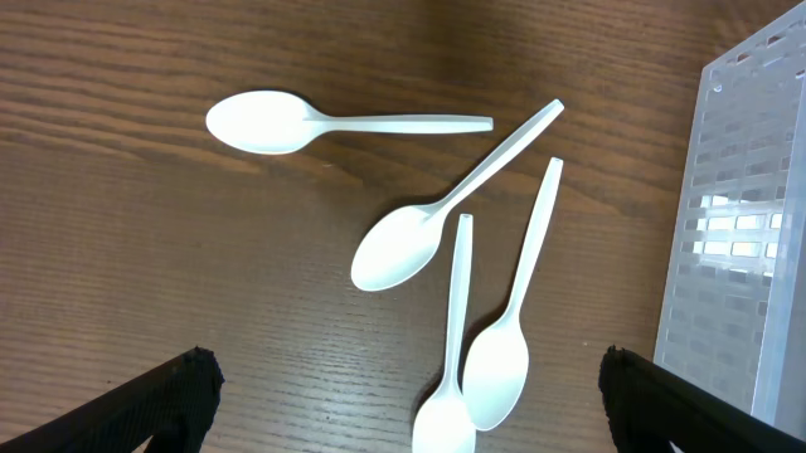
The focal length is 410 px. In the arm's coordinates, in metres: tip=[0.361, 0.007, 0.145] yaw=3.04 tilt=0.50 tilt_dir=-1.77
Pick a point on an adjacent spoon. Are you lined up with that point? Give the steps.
Adjacent spoon: pixel (496, 365)
Spot straight below the gripper: (391, 293)
Gap right in the picture: about 0.064 m
Gap up in the picture: about -0.042 m
Picture right, in the arm's axes = (cos(yaw), sin(yaw)) = (cos(3.04), sin(3.04)) = (-0.995, 0.101)
Picture up, in the arm's axes = (-sin(yaw), cos(yaw)) = (-0.101, -0.995)
Move = gap right * picture right + gap up * picture up = 0.064 * (-0.995, 0.101) + (-0.042) * (-0.101, -0.995) = (-0.059, 0.048) m
New position = tip + move = (0.361, 0.007) + (-0.059, 0.048) = (0.302, 0.055) m
Distance to move = sqrt((-0.059)^2 + 0.048^2) = 0.076 m
Lined up (within 0.02 m)? 0.076 >= 0.02, so no
